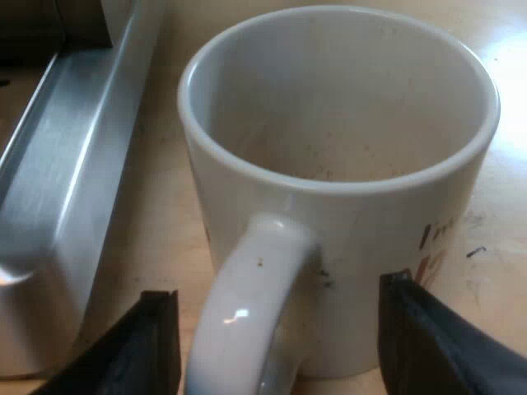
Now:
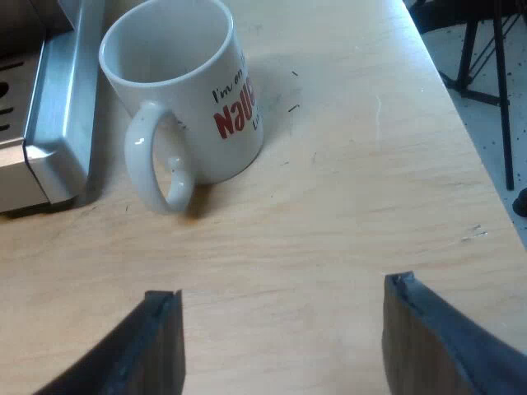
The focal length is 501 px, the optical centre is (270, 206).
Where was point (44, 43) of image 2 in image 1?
[56, 57]
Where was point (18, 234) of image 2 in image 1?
out of view
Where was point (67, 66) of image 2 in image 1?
[89, 104]
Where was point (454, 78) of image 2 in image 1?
hidden
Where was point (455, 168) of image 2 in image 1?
out of view
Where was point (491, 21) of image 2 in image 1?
out of view
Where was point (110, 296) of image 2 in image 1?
out of view
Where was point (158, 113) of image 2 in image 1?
[297, 252]
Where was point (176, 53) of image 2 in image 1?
[301, 121]
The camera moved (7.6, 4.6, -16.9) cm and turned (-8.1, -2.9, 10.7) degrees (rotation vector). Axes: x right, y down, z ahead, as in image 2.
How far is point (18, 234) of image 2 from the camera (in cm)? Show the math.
Same point in image 1: out of view, so can't triangulate
Depth by eye ≈ 35.6 cm
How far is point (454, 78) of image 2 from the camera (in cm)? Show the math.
Same point in image 1: hidden, so can't triangulate
Depth by eye ≈ 142.5 cm
